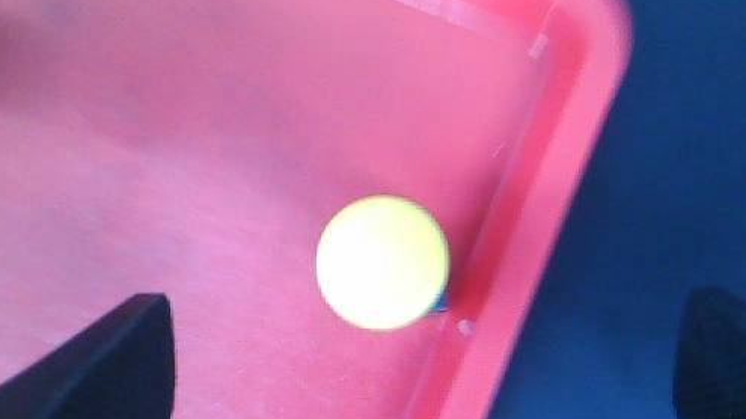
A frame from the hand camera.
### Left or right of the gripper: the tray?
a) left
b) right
a

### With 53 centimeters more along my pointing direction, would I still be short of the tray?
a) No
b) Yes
a

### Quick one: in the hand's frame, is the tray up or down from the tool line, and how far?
Up by 0.3 centimeters

